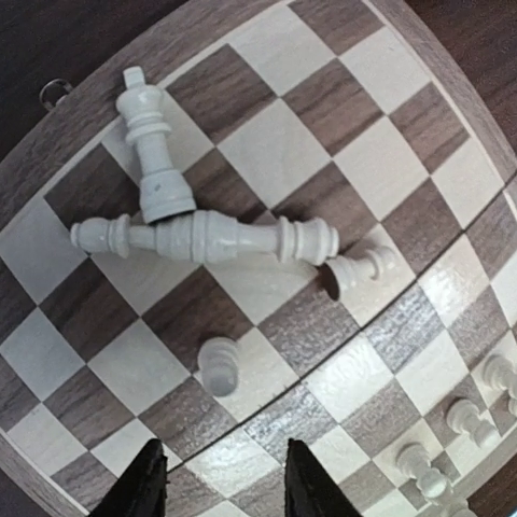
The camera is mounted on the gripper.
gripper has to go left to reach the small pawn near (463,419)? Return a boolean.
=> false
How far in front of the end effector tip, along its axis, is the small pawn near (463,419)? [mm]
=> 29 millimeters
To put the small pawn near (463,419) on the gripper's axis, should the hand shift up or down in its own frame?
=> down
